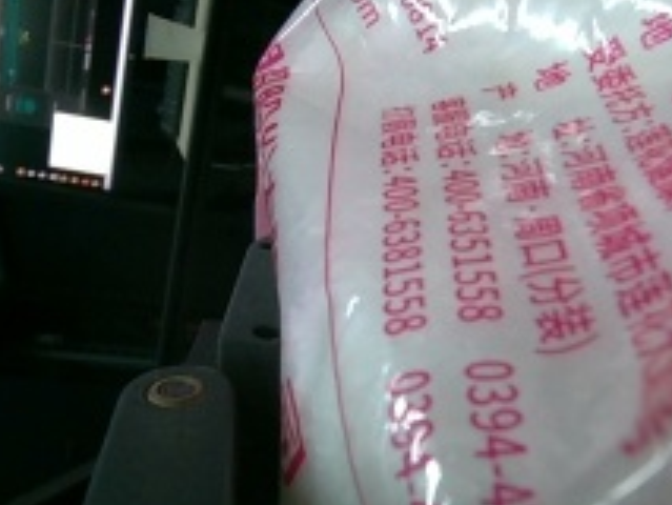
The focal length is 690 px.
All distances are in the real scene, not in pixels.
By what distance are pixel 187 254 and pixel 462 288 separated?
3.594 ft

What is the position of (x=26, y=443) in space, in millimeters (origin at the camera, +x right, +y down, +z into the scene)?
(-699, 434, 1548)

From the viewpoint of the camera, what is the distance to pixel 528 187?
0.277 ft

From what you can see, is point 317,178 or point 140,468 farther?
point 317,178

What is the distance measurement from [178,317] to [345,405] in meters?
1.115

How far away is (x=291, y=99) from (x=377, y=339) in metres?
0.063

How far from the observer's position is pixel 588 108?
0.090 metres

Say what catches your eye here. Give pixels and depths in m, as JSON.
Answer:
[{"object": "bag", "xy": [667, 304], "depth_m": 0.064}]

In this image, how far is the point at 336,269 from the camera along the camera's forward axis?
8.7cm

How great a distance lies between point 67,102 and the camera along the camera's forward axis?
178.6cm

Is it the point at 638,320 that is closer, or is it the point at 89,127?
the point at 638,320

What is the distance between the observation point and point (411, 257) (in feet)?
0.268

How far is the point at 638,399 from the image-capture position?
5.9 centimetres

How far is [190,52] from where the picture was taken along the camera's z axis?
137.5cm

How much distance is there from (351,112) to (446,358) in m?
0.054

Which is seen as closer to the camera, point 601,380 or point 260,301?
point 601,380

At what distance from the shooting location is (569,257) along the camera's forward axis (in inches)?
2.90

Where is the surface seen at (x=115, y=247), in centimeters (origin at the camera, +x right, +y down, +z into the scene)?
(-62.0, -1.1, 195.3)
